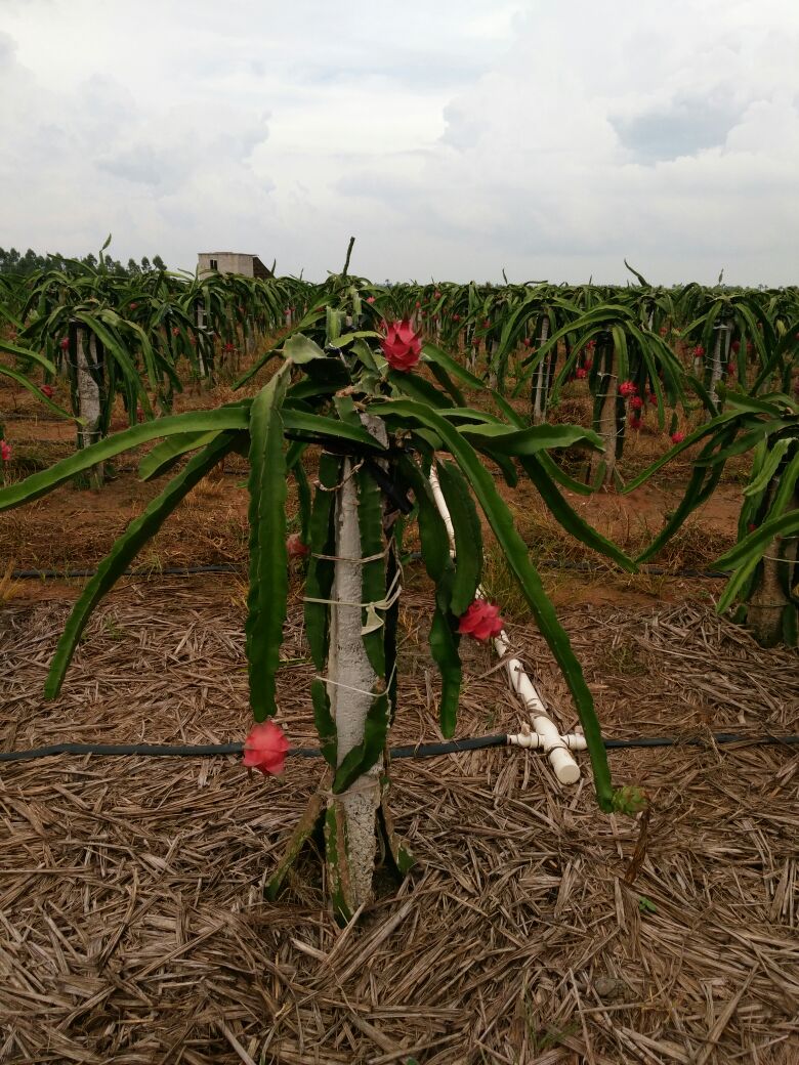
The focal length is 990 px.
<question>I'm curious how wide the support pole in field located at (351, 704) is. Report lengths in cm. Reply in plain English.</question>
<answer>The support pole in field located at (351, 704) is approximately 10.6 cm in width.</answer>
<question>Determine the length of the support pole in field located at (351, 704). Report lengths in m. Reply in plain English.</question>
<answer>From one end to the other, the support pole in field located at (351, 704) is roughly 1.350 m.</answer>
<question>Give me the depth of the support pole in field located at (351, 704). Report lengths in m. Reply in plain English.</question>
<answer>Along the camera's viewing axis, the support pole in field located at (351, 704) is 2.729 m out.</answer>
